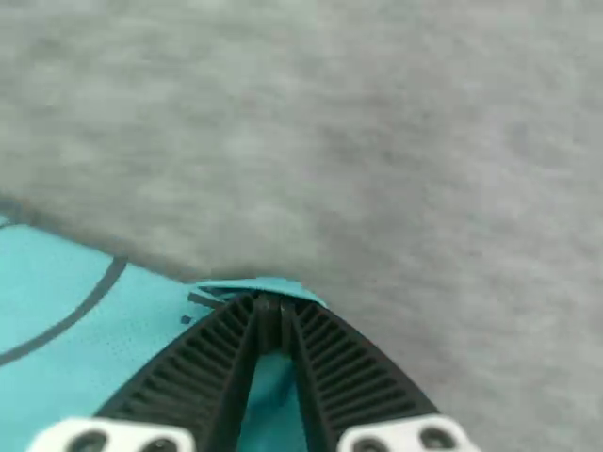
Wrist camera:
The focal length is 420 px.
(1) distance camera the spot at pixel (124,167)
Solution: I'd estimate 125 millimeters.
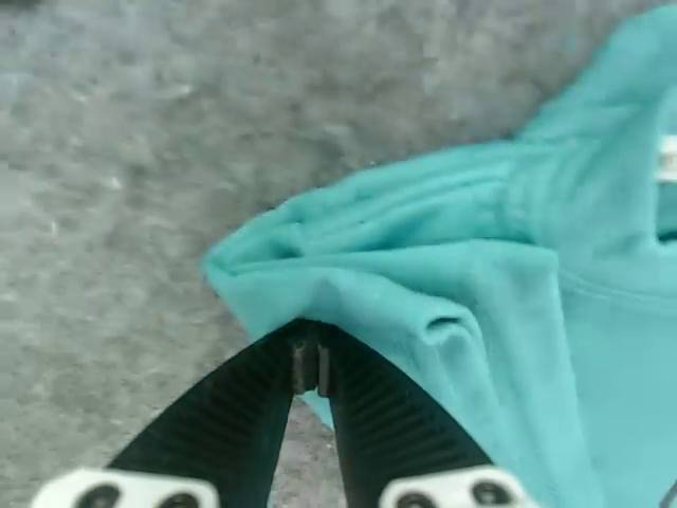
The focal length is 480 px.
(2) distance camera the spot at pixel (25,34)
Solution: I'd estimate 102 millimeters.
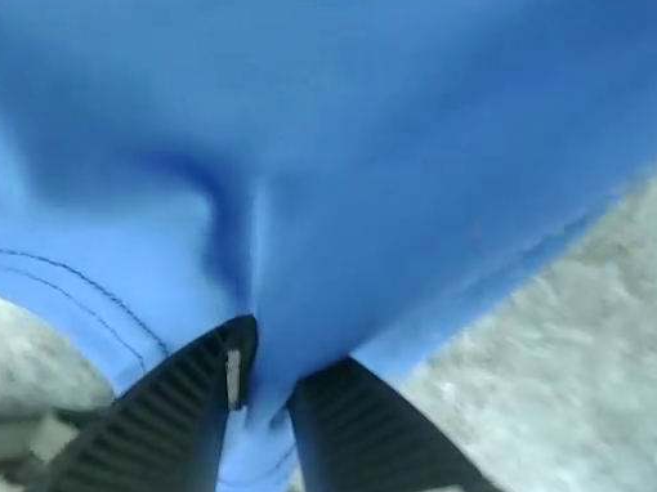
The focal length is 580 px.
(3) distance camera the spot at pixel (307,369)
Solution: I'd estimate 123 millimeters.
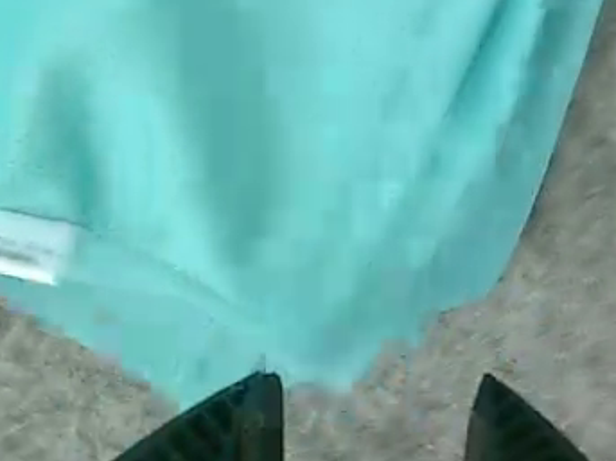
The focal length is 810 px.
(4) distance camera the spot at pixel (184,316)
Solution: I'd estimate 208 millimeters.
